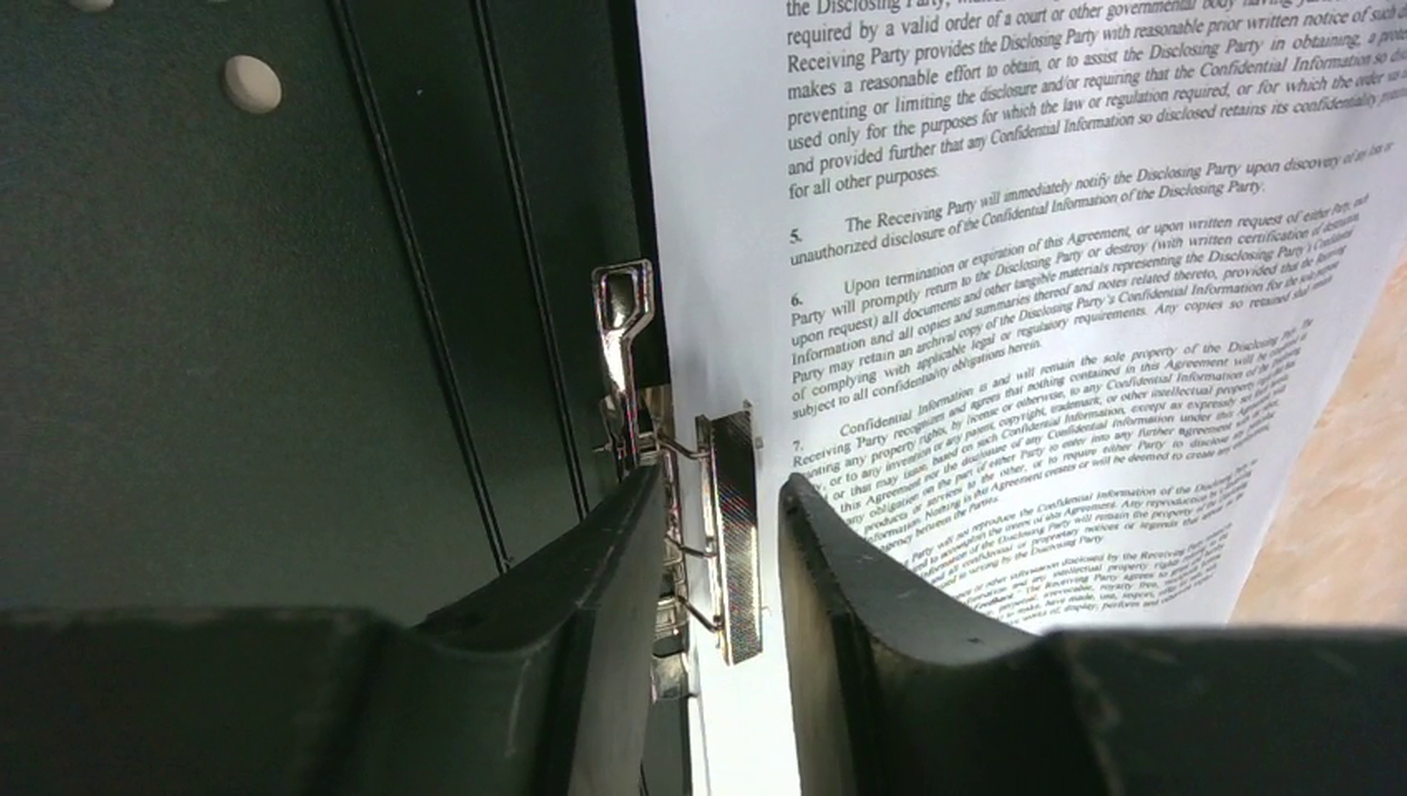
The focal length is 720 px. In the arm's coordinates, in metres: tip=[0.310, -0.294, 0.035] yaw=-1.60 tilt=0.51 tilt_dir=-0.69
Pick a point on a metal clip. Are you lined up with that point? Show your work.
Metal clip: at (730, 533)
Where the gripper would land: (715, 491)
Error right in the picture ≈ 0.001 m
Error up in the picture ≈ -0.007 m
Picture right, in the arm's axes = (cos(yaw), sin(yaw)) = (cos(-1.60), sin(-1.60)) = (-0.029, -1.000)
Picture up, in the arm's axes = (-sin(yaw), cos(yaw)) = (1.000, -0.029)
Move = error right × picture right + error up × picture up = 0.001 × (-0.029, -1.000) + (-0.007) × (1.000, -0.029) = (-0.007, -0.001) m
Goal = tip + move = (0.310, -0.294) + (-0.007, -0.001) = (0.303, -0.295) m
Distance to move = √((-0.007)² + (-0.001)²) = 0.007 m
Lined up (within 0.02 m)? 0.007 < 0.02, so yes
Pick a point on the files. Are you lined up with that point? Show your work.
Files: at (1029, 299)
Where the gripper would land: (715, 491)
Error right in the picture ≈ 0.081 m
Error up in the picture ≈ 0.028 m
Picture right, in the arm's axes = (cos(yaw), sin(yaw)) = (cos(-1.60), sin(-1.60)) = (-0.029, -1.000)
Picture up, in the arm's axes = (-sin(yaw), cos(yaw)) = (1.000, -0.029)
Move = error right × picture right + error up × picture up = 0.081 × (-0.029, -1.000) + 0.028 × (1.000, -0.029) = (0.026, -0.082) m
Goal = tip + move = (0.310, -0.294) + (0.026, -0.082) = (0.336, -0.376) m
Distance to move = √(0.026² + (-0.082)²) = 0.086 m
Lined up (within 0.02 m)? 0.086 ≥ 0.02, so no
